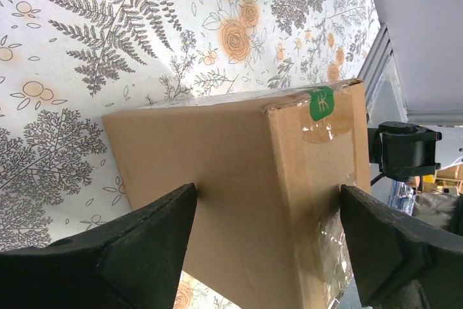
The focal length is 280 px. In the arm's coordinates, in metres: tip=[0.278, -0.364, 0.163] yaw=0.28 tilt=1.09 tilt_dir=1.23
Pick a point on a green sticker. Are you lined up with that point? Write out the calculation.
Green sticker: pixel (322, 102)
Spot straight below the gripper: (267, 192)
Offset right in the picture ≈ 0.004 m
Offset up in the picture ≈ 0.046 m
Picture right, in the arm's axes = (cos(yaw), sin(yaw)) = (cos(0.28), sin(0.28)) = (0.961, 0.276)
Picture up, in the arm's axes = (-sin(yaw), cos(yaw)) = (-0.276, 0.961)
Move = offset right · picture right + offset up · picture up = 0.004 · (0.961, 0.276) + 0.046 · (-0.276, 0.961) = (-0.009, 0.045) m
Target = tip + move = (0.278, -0.364) + (-0.009, 0.045) = (0.269, -0.319) m
Length of the move = √((-0.009)² + 0.045²) = 0.046 m
Lined up (within 0.02 m)? 0.046 ≥ 0.02, so no
